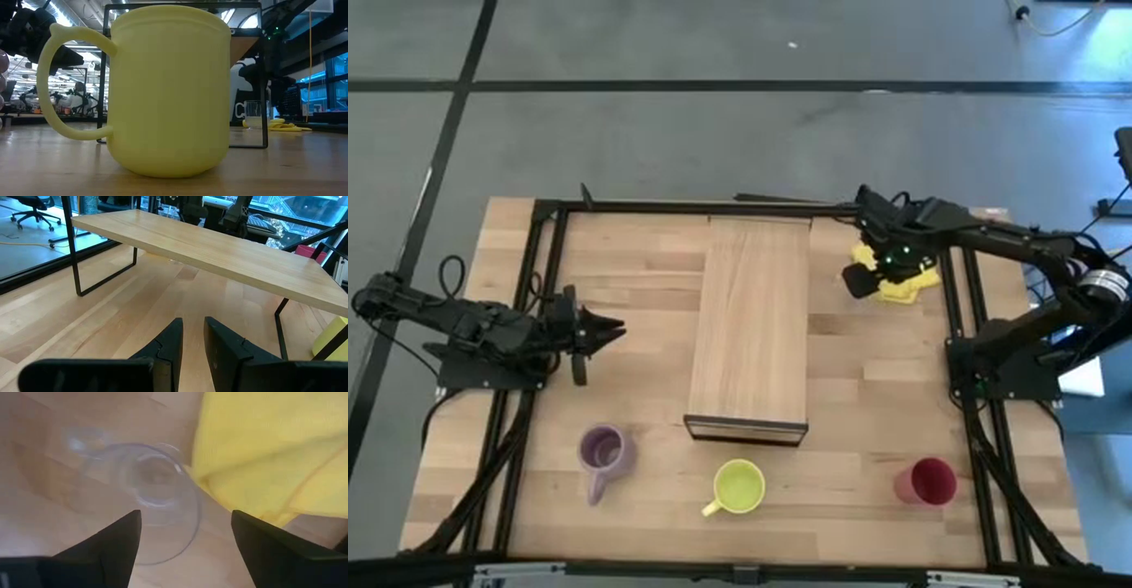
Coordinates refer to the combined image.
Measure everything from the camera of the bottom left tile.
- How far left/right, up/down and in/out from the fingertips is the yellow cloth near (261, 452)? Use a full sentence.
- Seen from the gripper's frame, the fingertips reach the yellow cloth near (261, 452) by moving 6.5cm right, 3.3cm up and 5.7cm forward.
